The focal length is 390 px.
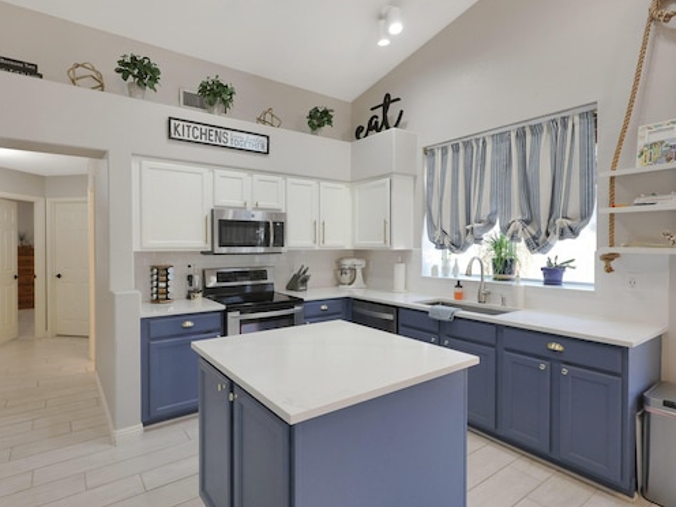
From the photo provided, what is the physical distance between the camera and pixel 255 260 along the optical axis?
13.5 feet

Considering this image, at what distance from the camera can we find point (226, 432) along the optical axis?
1.70 meters

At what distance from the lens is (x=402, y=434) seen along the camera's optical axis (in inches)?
63.1

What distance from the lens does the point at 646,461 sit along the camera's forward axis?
2386mm

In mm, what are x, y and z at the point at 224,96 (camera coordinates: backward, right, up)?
(-3403, -1039, 1426)

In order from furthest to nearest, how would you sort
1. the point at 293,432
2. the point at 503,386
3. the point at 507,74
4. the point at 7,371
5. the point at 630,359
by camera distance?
1. the point at 7,371
2. the point at 507,74
3. the point at 503,386
4. the point at 630,359
5. the point at 293,432

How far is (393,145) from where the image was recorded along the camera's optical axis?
3975 millimetres

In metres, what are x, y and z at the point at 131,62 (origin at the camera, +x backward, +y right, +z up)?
(-2.91, -1.64, 1.52)

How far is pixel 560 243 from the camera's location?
327 centimetres

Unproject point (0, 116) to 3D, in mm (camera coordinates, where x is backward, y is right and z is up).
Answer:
(-2378, -2235, 906)

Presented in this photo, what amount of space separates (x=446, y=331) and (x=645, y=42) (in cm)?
235

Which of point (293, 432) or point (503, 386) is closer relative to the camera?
point (293, 432)

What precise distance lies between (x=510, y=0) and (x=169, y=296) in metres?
3.91

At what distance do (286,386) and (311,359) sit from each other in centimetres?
34

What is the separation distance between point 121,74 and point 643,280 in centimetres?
409

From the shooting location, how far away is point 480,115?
3.60 meters

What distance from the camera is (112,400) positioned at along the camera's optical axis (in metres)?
2.90

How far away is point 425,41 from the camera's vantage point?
3985 millimetres

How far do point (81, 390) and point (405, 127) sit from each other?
14.0 ft

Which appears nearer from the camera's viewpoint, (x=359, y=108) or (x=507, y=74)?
(x=507, y=74)

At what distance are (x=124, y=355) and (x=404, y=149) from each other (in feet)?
10.4

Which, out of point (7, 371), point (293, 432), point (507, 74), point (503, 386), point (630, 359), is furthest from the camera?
point (7, 371)

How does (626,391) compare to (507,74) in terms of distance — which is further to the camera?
(507,74)
